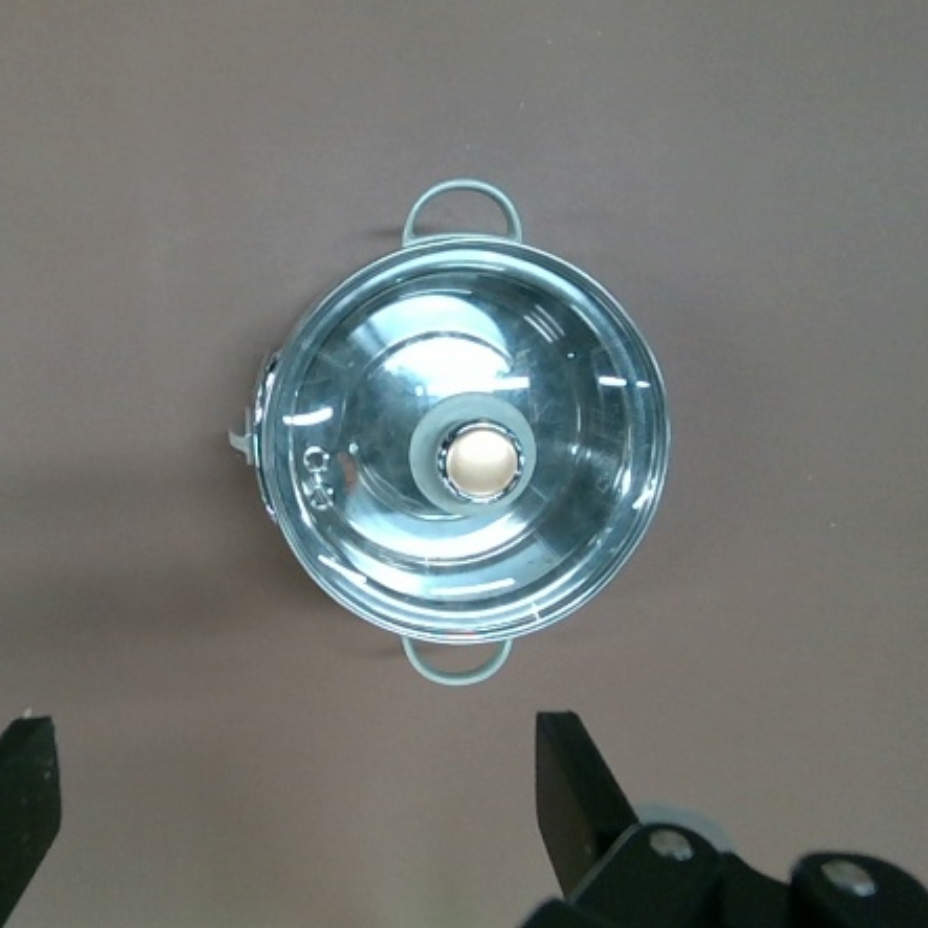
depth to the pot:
426 millimetres
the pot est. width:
241 millimetres
